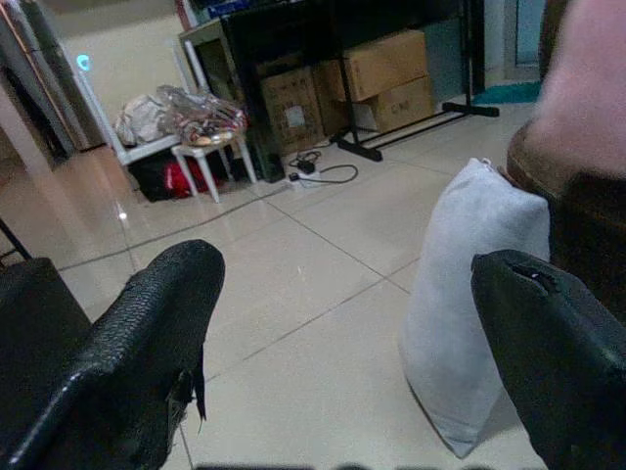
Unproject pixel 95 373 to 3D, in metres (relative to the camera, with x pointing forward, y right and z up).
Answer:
(0.056, -0.032, -0.020)

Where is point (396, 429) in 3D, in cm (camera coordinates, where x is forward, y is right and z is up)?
(65.8, 12.6, -32.0)

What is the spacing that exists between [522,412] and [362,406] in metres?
0.681

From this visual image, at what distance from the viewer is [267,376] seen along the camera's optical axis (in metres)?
0.816

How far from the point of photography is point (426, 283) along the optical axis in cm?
62.1

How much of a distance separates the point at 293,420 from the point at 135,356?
2.369 ft

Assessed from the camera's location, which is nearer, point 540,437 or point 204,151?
point 540,437

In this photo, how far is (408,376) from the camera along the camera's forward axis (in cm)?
70.5

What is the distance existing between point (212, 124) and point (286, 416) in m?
1.202

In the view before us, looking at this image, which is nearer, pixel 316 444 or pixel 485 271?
pixel 485 271

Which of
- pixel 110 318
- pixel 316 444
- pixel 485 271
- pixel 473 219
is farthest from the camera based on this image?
pixel 316 444

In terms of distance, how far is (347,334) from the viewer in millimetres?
865

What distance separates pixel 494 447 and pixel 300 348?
415 mm

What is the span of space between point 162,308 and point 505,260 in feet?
0.232

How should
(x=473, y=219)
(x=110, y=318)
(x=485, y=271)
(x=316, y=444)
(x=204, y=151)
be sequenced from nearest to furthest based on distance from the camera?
(x=110, y=318) → (x=485, y=271) → (x=473, y=219) → (x=316, y=444) → (x=204, y=151)

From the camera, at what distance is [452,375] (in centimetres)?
57.4

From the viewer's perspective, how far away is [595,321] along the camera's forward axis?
0.066m

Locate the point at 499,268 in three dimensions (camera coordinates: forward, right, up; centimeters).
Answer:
(8.7, 3.9, -0.7)

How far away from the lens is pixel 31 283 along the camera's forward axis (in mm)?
788

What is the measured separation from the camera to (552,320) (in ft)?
0.235

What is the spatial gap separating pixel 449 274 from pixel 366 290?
0.426 metres

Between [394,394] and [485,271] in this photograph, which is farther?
[394,394]

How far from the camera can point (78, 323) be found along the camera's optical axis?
0.877 meters
